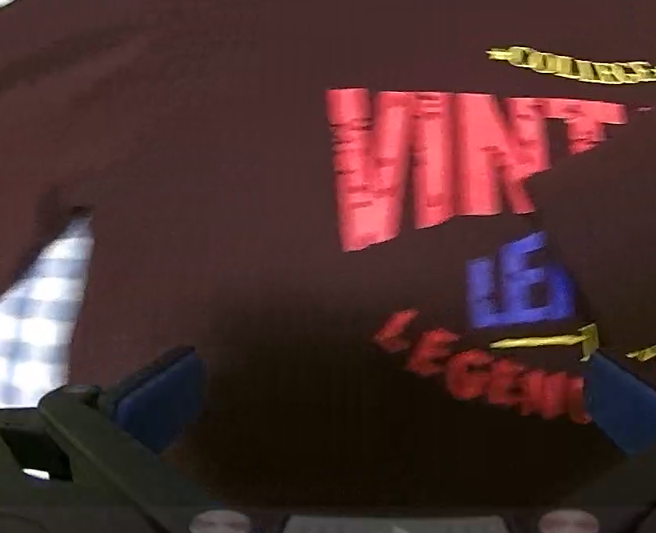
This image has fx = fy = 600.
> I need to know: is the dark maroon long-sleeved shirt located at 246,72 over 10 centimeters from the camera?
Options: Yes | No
Yes
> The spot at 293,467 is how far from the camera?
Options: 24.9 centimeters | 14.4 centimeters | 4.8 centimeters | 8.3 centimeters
24.9 centimeters
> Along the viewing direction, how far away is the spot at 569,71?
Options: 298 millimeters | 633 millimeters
298 millimeters
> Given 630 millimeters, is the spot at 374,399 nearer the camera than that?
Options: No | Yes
Yes
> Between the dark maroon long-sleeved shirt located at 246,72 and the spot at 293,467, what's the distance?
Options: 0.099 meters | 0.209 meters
0.209 meters
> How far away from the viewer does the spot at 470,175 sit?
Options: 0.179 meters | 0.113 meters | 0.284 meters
0.284 meters
